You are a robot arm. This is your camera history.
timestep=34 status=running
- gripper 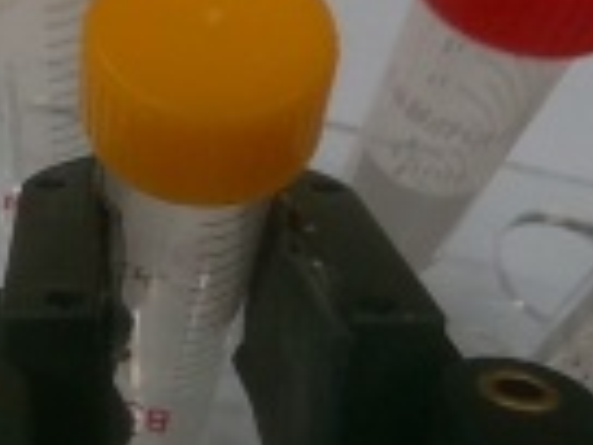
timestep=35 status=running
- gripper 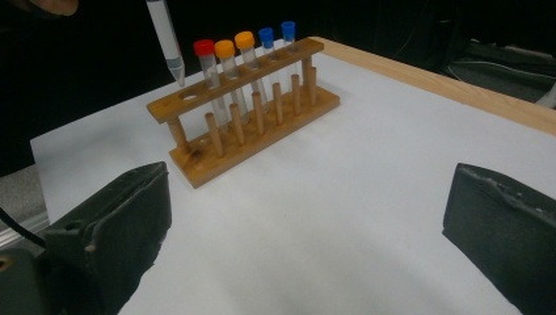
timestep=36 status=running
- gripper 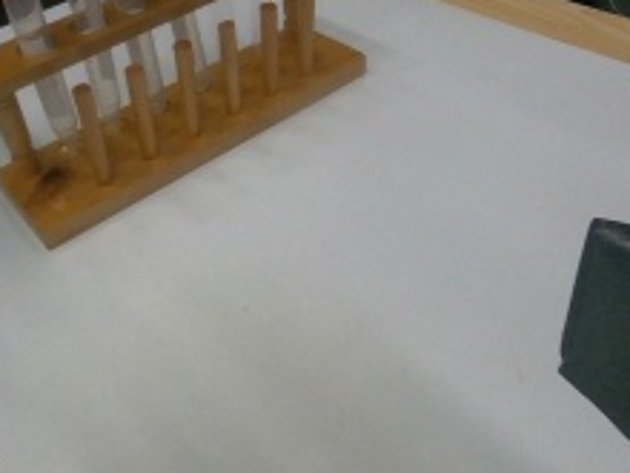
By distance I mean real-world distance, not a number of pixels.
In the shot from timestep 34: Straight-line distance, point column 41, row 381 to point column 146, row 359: 2.5 cm.
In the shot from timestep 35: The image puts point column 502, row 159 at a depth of 31.3 cm.
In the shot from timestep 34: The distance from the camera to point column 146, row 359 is 9.7 cm.
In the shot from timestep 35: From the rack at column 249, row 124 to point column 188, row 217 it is 14.8 cm.
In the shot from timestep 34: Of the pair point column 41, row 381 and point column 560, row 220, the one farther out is point column 560, row 220.
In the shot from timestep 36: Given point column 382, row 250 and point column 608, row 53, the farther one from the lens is point column 608, row 53.
